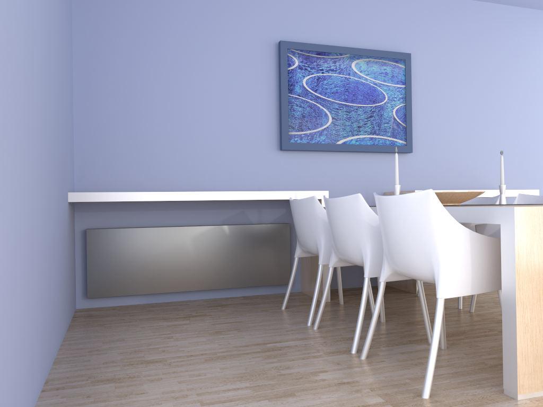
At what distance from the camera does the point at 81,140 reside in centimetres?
346

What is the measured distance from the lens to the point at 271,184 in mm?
3913

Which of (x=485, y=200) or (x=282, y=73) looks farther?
(x=282, y=73)

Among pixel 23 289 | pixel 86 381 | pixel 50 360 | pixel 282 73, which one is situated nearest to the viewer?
pixel 23 289

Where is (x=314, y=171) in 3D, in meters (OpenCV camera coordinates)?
(0.37, -0.28, 4.04)

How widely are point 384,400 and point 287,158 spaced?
8.15 ft

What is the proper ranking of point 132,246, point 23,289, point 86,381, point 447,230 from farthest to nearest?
point 132,246
point 86,381
point 447,230
point 23,289

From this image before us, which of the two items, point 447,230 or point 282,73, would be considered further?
point 282,73

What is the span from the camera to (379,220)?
216cm

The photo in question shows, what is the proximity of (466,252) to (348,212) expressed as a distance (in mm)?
703

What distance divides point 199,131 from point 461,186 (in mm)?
2543

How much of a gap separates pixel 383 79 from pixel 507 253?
272 centimetres

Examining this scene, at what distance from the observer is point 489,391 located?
6.00ft

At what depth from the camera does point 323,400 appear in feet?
5.79

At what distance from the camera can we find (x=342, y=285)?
4107 millimetres

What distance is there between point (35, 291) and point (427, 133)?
11.9 ft

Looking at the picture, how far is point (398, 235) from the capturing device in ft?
6.55

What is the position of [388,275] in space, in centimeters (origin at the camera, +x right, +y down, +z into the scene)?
(56, 34, 222)

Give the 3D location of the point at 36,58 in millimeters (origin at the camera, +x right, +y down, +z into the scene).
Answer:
(-950, -586, 1899)

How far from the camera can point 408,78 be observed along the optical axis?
425 cm

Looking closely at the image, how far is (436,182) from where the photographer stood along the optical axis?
4.42 m

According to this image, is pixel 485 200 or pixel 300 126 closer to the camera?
pixel 485 200

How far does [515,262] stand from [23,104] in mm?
1852
